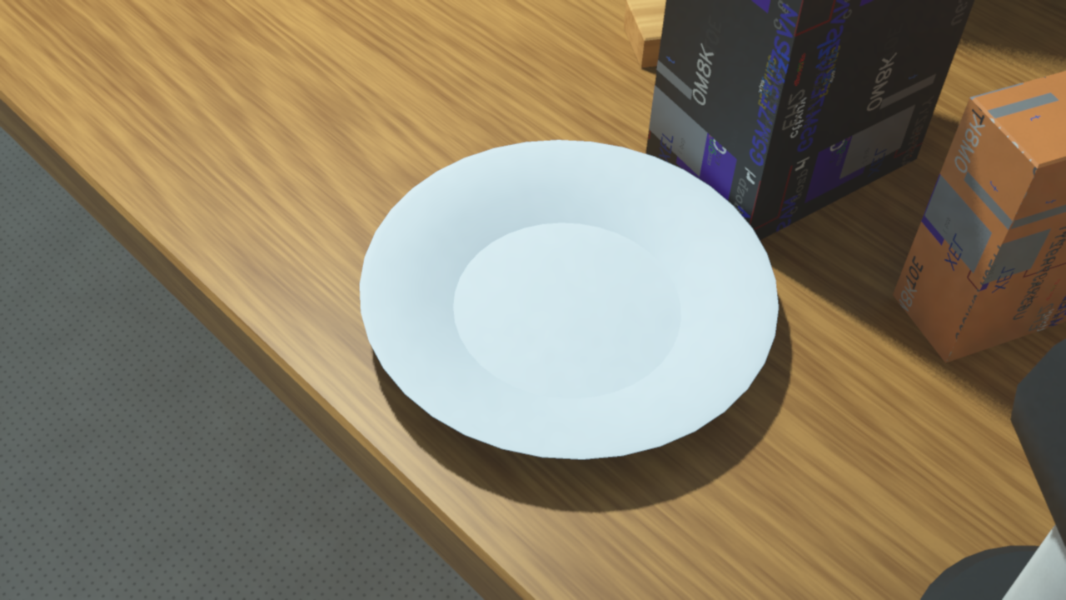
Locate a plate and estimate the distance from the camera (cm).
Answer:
(569, 299), 44.4 cm

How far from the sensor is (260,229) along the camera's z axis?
18.43 inches

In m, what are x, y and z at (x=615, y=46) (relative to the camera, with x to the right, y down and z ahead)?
(0.037, -0.113, 0.546)

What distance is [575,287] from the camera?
0.45 metres

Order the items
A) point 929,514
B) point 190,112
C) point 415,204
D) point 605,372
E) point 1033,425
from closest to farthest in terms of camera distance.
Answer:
point 1033,425, point 929,514, point 605,372, point 415,204, point 190,112

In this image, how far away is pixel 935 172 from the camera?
499 millimetres

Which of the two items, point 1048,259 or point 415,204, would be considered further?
point 415,204

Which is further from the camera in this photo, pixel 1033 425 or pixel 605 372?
pixel 605 372

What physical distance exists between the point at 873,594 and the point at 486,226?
191 millimetres

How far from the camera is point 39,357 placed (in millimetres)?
1269

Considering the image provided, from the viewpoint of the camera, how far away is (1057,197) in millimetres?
379

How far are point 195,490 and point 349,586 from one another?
185 mm

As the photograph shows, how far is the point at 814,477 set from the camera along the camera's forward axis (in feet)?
1.32

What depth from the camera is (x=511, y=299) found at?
1.455 feet

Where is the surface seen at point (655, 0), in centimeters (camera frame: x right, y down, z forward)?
(5.4, -13.3, 54.1)

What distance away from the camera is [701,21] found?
0.43 m

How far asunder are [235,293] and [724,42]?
7.77 inches

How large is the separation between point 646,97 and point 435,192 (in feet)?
0.38
